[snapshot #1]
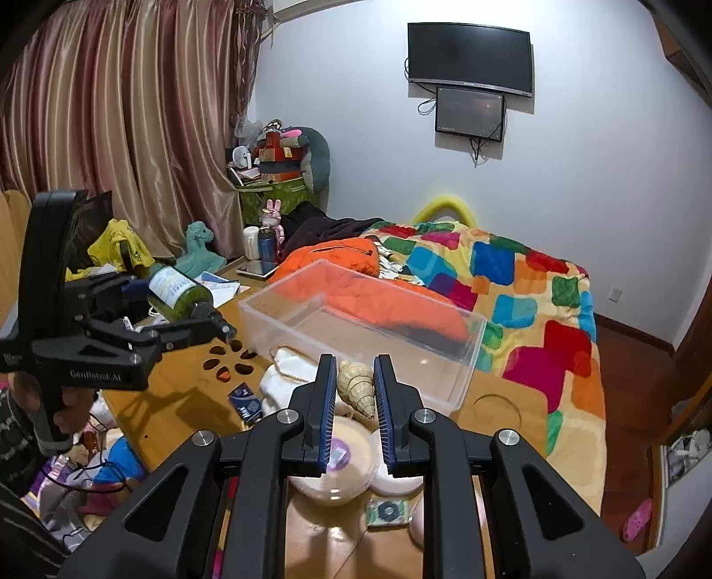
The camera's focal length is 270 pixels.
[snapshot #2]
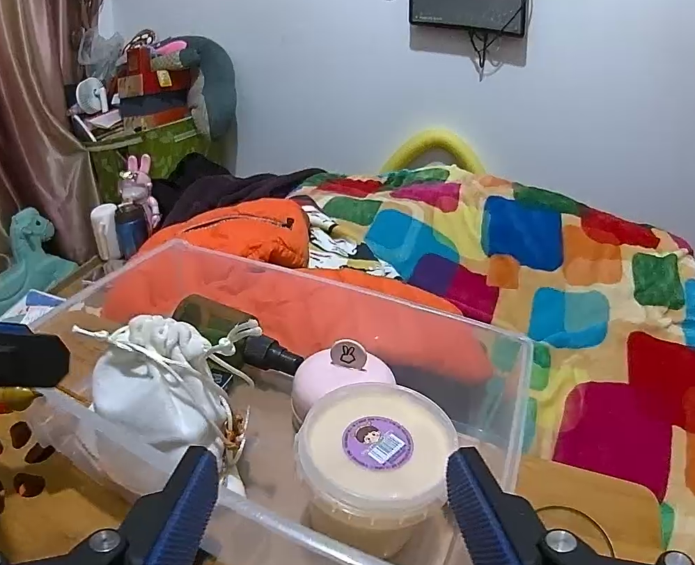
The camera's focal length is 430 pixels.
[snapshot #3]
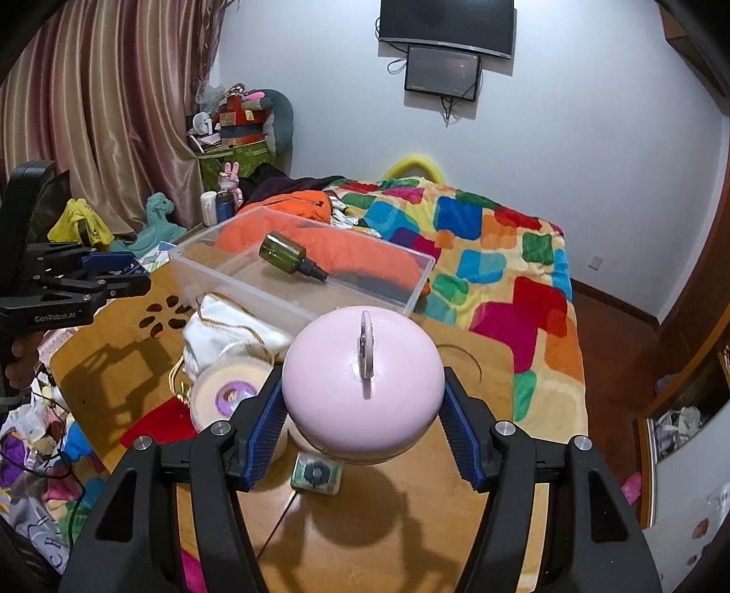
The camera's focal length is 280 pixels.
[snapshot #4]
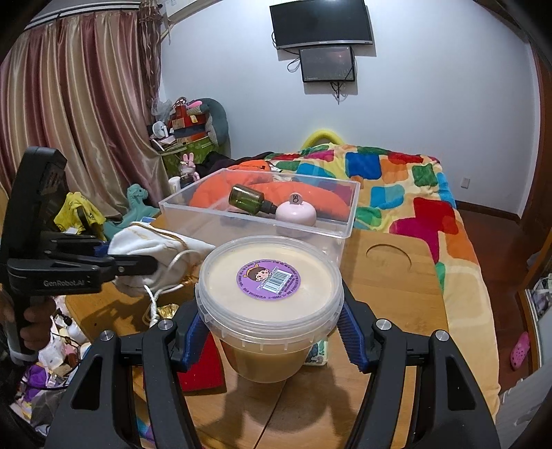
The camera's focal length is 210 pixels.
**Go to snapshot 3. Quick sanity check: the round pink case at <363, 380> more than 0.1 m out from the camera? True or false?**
False.

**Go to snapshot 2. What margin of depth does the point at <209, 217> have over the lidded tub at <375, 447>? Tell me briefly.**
Approximately 0.34 m.

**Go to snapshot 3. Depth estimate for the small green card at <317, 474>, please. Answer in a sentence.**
I'd estimate 0.17 m.

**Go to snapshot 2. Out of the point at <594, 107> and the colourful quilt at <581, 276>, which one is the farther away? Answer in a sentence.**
I'd go with the point at <594, 107>.

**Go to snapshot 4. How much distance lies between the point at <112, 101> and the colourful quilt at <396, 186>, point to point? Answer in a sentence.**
I'd say 2.13 m.

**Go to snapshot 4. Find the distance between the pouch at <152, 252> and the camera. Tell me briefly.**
Approximately 0.17 m.

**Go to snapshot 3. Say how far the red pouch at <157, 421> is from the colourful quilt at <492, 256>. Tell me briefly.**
Roughly 0.75 m.

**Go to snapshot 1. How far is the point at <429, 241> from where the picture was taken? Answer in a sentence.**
The camera is 0.88 m from the point at <429, 241>.

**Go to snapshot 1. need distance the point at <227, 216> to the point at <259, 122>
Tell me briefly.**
Approximately 0.83 m.

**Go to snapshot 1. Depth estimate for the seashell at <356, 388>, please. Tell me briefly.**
0.11 m or so.

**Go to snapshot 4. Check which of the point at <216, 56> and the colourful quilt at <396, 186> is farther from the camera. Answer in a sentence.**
The more distant is the point at <216, 56>.

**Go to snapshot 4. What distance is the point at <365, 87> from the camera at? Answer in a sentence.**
That's 1.21 m.

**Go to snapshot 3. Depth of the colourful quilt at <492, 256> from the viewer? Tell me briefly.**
Approximately 0.67 m.

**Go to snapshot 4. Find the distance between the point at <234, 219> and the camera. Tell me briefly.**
Roughly 0.23 m.

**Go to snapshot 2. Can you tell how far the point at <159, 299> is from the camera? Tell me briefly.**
Looks like 0.30 m.

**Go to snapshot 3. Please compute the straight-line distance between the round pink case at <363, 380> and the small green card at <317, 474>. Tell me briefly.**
Around 0.13 m, point to point.

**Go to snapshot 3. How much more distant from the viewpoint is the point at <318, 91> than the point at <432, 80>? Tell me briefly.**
Roughly 0.31 m.

